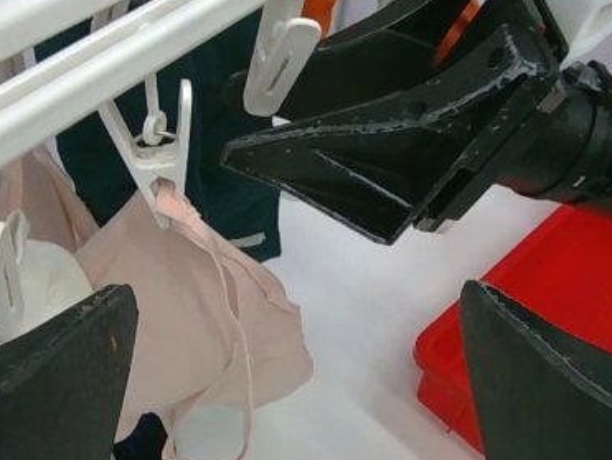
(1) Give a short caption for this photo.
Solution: Robot gripper beside clipped laundry
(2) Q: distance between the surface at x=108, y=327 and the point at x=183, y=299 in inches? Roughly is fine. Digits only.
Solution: 5
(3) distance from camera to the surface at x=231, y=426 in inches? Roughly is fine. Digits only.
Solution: 21
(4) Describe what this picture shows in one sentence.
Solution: A black robot gripper reaches toward a white hanging rack with clips that hold pale pink and dark cloth items, with a red plastic bin to the right.
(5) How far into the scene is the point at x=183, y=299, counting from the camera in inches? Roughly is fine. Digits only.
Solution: 10
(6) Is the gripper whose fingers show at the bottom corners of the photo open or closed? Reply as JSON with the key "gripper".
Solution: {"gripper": "open"}
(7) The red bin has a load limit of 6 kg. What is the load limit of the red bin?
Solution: 6 kg
